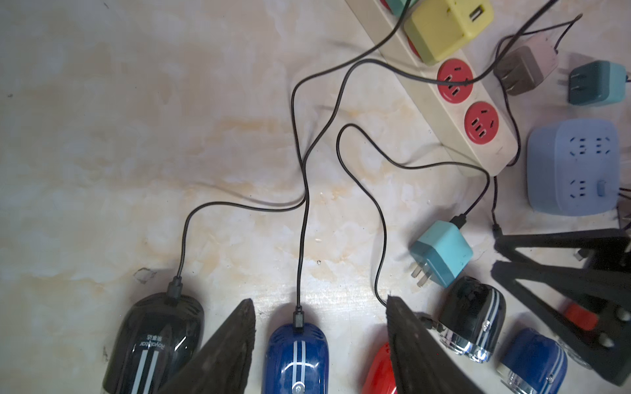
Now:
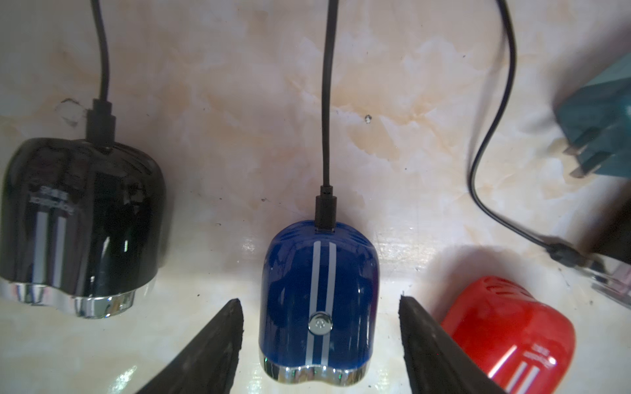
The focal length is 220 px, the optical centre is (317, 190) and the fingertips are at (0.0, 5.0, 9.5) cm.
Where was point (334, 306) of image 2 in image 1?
[305, 377]
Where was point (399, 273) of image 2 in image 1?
[341, 347]
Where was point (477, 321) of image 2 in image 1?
[381, 374]
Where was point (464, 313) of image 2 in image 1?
[376, 369]
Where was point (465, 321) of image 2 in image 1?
[376, 374]
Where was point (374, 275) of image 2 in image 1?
[326, 354]
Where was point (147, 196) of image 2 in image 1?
[197, 324]
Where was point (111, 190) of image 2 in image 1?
[182, 329]
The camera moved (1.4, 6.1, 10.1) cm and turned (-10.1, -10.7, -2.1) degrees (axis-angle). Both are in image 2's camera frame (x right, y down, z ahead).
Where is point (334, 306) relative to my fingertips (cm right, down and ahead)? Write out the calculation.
Same point in image 1: (305, 377)
Lens distortion: small, but non-square pixels can throw off triangulation
Estimated depth ≈ 9.3 cm
Right of the camera ≈ 0.7 cm
Down from the camera ≈ 4.6 cm
From the fingertips = (right, down, depth) − fingertips = (0.7, 4.6, 9.3) − (0.0, 5.0, 9.5) = (0.7, -0.4, -0.2) cm
Between the fingers? yes
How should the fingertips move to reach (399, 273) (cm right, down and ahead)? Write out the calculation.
Same point in image 1: (341, 347)
Lens distortion: small, but non-square pixels can throw off triangulation
Estimated depth ≈ 12.6 cm
Right of the camera ≈ 4.7 cm
Down from the camera ≈ 4.5 cm
From the fingertips = (right, down, depth) − fingertips = (4.7, 4.5, 12.6) − (0.0, 5.0, 9.5) = (4.7, -0.5, 3.1) cm
Between the fingers? no
